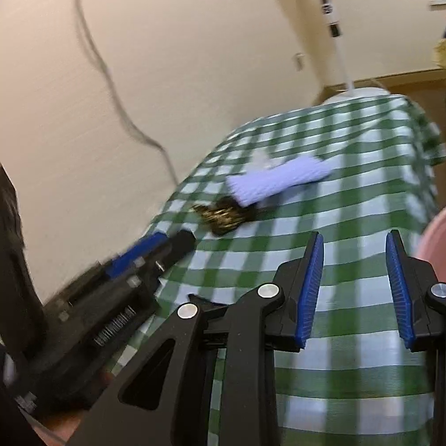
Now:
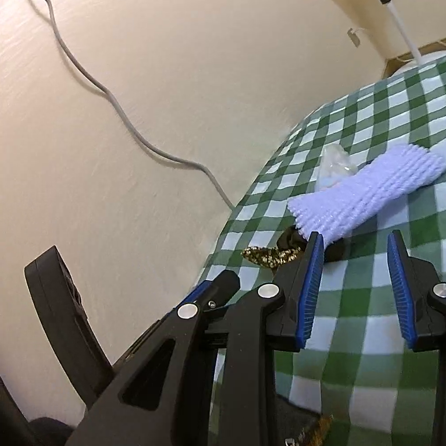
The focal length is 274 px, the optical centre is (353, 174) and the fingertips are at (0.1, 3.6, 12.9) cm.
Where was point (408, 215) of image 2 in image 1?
[301, 197]
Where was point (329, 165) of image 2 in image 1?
[256, 163]
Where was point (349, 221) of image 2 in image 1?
[262, 195]
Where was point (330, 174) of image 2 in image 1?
[256, 168]
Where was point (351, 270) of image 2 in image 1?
[261, 226]
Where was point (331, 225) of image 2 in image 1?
[250, 196]
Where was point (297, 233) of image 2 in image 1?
[229, 199]
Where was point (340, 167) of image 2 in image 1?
[264, 165]
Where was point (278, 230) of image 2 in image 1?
[215, 200]
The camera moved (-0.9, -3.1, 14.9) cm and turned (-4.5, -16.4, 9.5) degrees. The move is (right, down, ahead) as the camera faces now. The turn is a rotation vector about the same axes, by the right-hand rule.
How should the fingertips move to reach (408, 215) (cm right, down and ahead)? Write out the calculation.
Same point in image 1: (301, 197)
Lens distortion: small
Corrected for the turn = (301, 197) rotated by (4.5, 16.4, -9.5) degrees = (383, 177)
Shift in y = 177 − 215 = -38 px
Pixels from centre = 177 − 174 = 3 px
Depth = (focal length × move down − pixels from centre × move ahead) / shift = (274 × (-3.1) − 3 × 14.9) / (-38) = (-849.4 − 44.7) / (-38) = -894.1 / (-38) = 23.5 cm
Right of the camera = (x − centre x) × depth / focal length = (408 − 353) × 23.5 / 274 = 4.7 cm
Down from the camera = (y − centre y) × depth / focal length = (215 − 174) × 23.5 / 274 = 3.5 cm
From the fingertips = (right, down, depth) − fingertips = (4.7, 3.5, 23.5) − (0.1, 3.6, 12.9) = (4.6, -0.1, 10.6) cm
Would closing now pinch that exact spot? no
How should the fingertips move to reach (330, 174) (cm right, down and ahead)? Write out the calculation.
Same point in image 1: (256, 168)
Lens distortion: too large to triangulate
Depth ≈ 33.1 cm
Right of the camera = (x − centre x) × depth / focal length = (330 − 353) × 33.1 / 274 = -2.8 cm
Down from the camera = (y − centre y) × depth / focal length = (174 − 174) × 33.1 / 274 = 0.0 cm
From the fingertips = (right, down, depth) − fingertips = (-2.8, 0.0, 33.1) − (0.1, 3.6, 12.9) = (-2.9, -3.6, 20.2) cm
Would closing now pinch that exact spot? no
